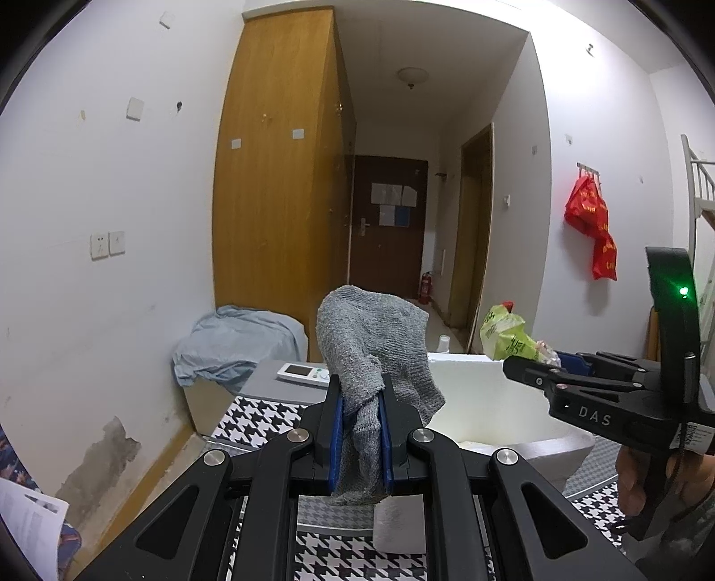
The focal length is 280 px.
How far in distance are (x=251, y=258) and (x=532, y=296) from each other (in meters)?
1.614

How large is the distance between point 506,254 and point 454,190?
4.884 ft

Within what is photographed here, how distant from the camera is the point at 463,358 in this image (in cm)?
30.8

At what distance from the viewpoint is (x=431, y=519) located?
50mm

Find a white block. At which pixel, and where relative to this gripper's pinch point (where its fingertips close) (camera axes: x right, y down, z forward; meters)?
[400, 522], offset (0.034, 0.139, 0.045)

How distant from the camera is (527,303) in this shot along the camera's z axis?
1425mm

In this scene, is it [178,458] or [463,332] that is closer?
[178,458]

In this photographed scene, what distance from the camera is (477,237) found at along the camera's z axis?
246.6cm

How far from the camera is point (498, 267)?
6.022 feet

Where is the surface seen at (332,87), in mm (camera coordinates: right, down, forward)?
(-180, -1465, 1355)

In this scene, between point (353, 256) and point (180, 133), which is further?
point (353, 256)

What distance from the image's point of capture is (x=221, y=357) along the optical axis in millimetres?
1062

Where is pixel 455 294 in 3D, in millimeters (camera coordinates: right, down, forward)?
(1048, -184, 2894)

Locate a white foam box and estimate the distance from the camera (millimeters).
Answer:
(482, 402), 311 millimeters

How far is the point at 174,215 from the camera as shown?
1.007m

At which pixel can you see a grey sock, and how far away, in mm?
(376,330), 137 mm

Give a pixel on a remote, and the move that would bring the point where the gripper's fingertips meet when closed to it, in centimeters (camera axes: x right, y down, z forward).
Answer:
(304, 373), offset (-11.0, 9.0, 40.6)

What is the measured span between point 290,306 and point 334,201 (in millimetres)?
1061

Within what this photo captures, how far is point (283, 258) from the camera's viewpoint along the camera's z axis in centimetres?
141.0

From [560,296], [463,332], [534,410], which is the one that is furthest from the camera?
[463,332]

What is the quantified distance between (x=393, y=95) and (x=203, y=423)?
3.420 m
